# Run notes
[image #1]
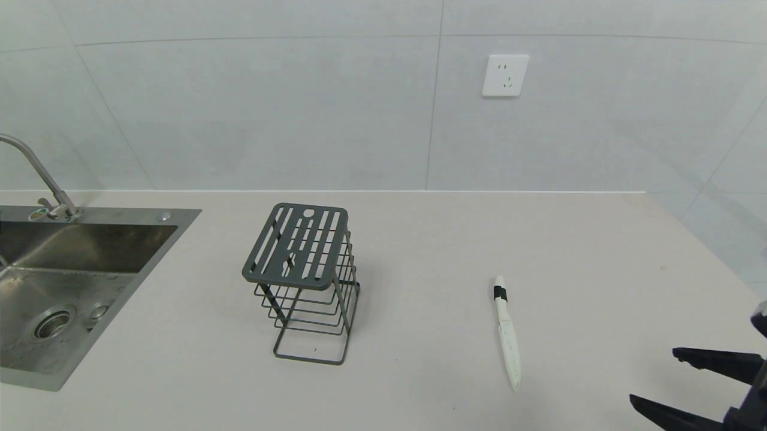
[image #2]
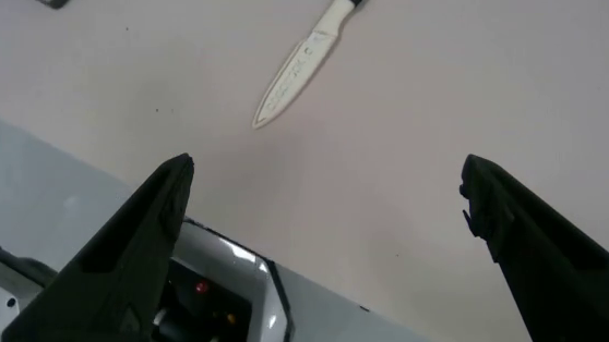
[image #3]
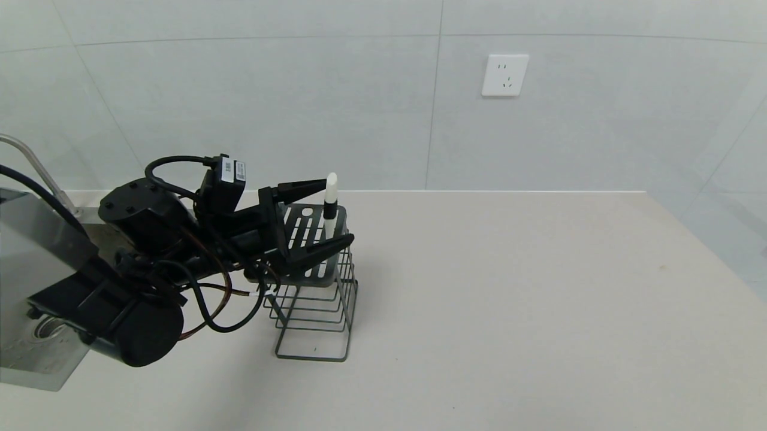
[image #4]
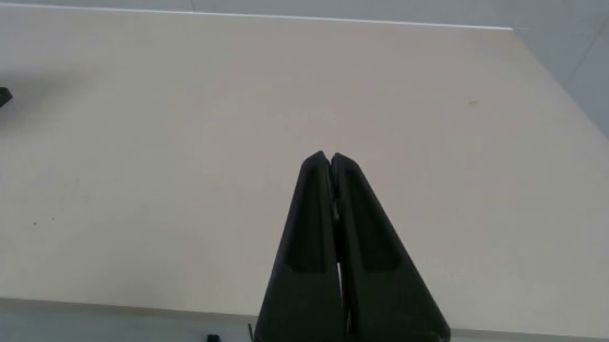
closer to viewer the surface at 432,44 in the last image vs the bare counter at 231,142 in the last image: the bare counter at 231,142 in the last image
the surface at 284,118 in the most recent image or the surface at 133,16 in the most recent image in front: the surface at 284,118 in the most recent image
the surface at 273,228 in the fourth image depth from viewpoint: 34.3 centimetres
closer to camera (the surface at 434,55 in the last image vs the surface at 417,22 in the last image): the surface at 434,55 in the last image
